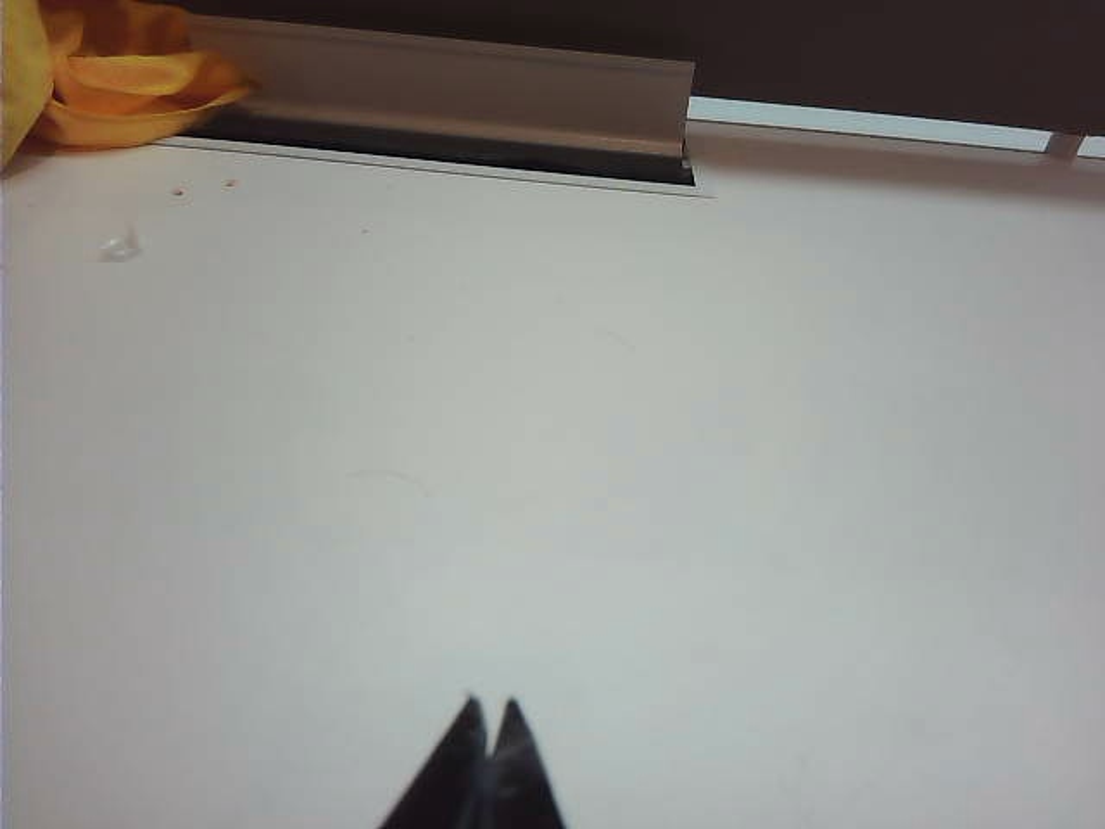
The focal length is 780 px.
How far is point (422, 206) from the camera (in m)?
0.47
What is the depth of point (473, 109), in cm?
58.5
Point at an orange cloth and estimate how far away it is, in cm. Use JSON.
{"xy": [132, 85], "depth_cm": 50.5}
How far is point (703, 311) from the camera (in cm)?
40.2
